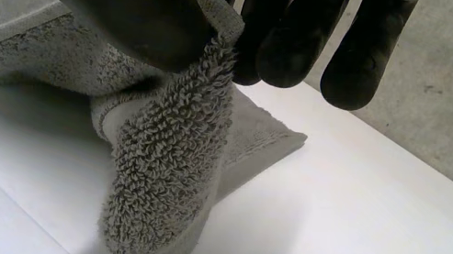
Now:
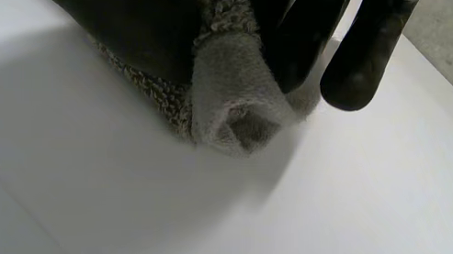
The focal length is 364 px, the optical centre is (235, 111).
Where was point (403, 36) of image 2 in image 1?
[393, 142]
